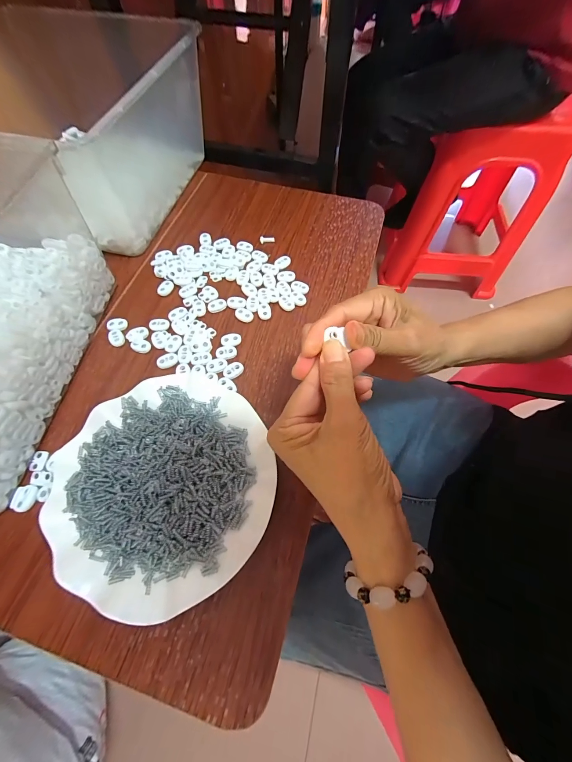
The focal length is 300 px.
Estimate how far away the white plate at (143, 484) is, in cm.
26.2
